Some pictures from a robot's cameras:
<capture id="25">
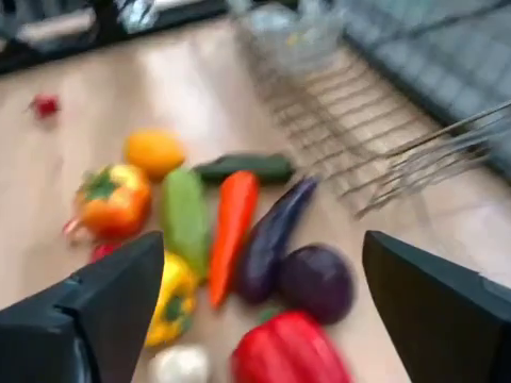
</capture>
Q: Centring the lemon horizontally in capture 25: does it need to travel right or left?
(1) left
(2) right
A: 2
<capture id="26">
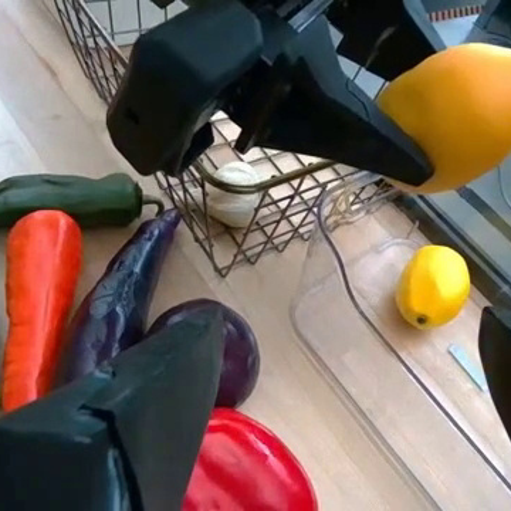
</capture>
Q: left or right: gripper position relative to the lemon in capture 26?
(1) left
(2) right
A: 1
